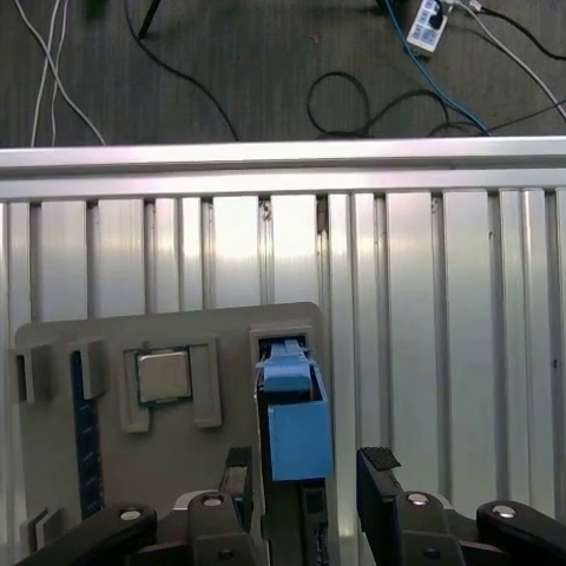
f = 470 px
Ignore everything else; how wide is the small square silver chip at (163, 375)? 3.2 centimetres
From this vantage point, how far off is the small square silver chip at (163, 375)? 30.2 centimetres
